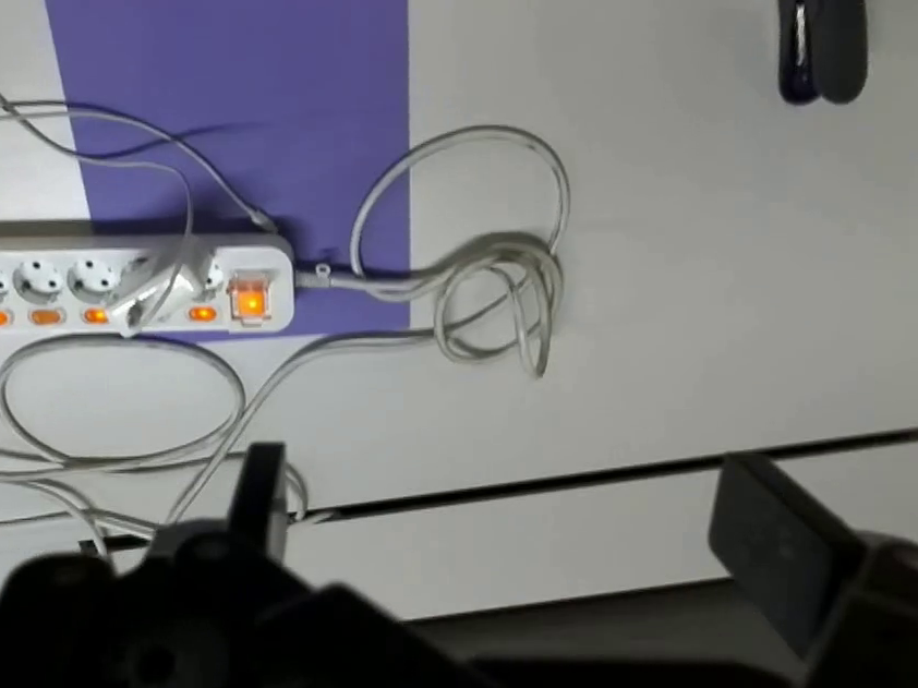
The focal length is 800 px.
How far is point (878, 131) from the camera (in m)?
0.652
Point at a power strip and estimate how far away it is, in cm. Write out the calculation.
Pixel: (48, 284)
Endpoints: (90, 235), (91, 330)
Apparent size = √((91 - 90)² + (330 - 235)²) = 95 px
Real size ≈ 7.7 cm
Depth = focal length × real size / apparent size = 800 × 7.7 / 95 = 64.8 cm
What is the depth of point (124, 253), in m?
0.622
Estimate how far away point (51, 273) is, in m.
0.638
